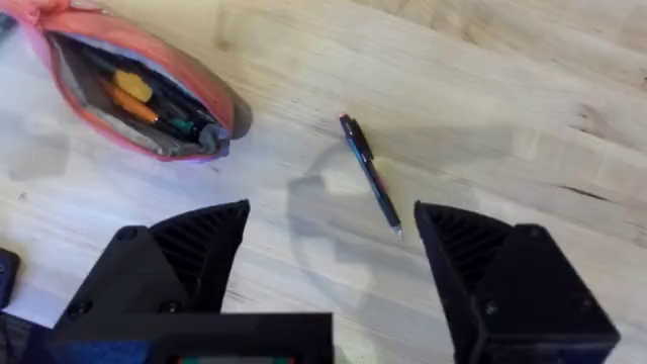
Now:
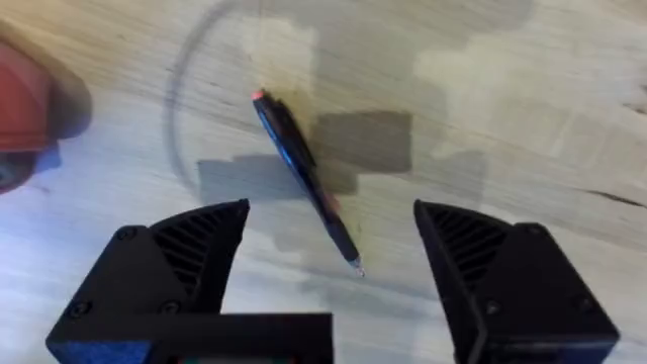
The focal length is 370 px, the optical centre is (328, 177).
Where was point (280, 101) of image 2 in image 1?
[354, 119]
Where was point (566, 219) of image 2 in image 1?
[548, 207]
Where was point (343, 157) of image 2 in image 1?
[390, 155]
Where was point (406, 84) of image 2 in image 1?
[428, 111]
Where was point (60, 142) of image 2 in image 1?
[231, 141]
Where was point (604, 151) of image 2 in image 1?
[564, 157]
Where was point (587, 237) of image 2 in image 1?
[568, 222]
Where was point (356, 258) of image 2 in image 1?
[398, 226]
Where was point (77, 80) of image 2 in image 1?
[247, 107]
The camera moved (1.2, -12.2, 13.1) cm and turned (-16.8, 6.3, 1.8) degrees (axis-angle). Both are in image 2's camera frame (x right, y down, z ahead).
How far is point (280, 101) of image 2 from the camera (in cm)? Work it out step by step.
In image 1: (354, 119)
Lens distortion: small
Corrected for the turn = (354, 119) rotated by (16.8, -6.3, -1.8) degrees = (310, -1)
Parallax in y = -1 − 101 = -102 px
Pixels from centre = -1 − 177 = -178 px
Depth = (focal length × move down − pixels from centre × move ahead) ÷ parallax = (370 × (-12.2) − (-178) × 13.1) ÷ (-102) = (-4514 − (-2331.8)) ÷ (-102) = -2182.2 ÷ (-102) = 21.4 cm
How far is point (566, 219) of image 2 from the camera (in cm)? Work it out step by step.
In image 1: (548, 207)
Lens distortion: small
Corrected for the turn = (548, 207) rotated by (16.8, -6.3, -1.8) degrees = (499, 92)
Parallax in y = 92 − 219 = -127 px
Pixels from centre = 92 − 177 = -85 px
Depth = (focal length × move down − pixels from centre × move ahead) ÷ parallax = (370 × (-12.2) − (-85) × 13.1) ÷ (-127) = (-4514 − (-1113.5)) ÷ (-127) = -3400.5 ÷ (-127) = 26.8 cm
